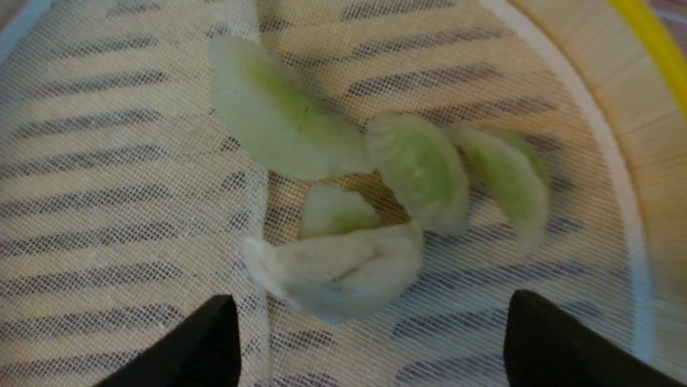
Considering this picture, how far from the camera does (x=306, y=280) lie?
0.482 ft

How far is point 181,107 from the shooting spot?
185 mm

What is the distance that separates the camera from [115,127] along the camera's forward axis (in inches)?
7.35

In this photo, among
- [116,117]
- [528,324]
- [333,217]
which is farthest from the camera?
[116,117]

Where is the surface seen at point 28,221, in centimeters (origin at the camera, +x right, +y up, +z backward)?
(-12.1, -0.7, -18.2)

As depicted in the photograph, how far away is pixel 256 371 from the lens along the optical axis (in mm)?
170

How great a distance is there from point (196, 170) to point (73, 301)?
0.211ft

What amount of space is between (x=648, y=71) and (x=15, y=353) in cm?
23.3

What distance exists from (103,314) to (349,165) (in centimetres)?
10.4

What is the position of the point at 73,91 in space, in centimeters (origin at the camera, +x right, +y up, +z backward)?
(-10.7, 4.2, -18.7)

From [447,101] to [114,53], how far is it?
128 millimetres

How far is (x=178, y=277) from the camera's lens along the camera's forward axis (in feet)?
0.583

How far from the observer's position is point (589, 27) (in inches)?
6.25

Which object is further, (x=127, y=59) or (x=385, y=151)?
(x=127, y=59)

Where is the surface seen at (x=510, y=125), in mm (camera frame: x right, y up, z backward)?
(56, 27, -174)

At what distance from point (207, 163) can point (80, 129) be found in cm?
5.1

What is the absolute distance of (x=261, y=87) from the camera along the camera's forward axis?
0.519 feet

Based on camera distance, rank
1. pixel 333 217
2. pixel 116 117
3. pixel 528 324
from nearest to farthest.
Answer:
pixel 528 324
pixel 333 217
pixel 116 117

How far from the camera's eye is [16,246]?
7.13 inches

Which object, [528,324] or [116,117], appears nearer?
[528,324]

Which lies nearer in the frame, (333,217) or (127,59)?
(333,217)

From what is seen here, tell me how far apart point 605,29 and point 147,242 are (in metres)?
0.172

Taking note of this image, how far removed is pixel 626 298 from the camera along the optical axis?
0.166 meters
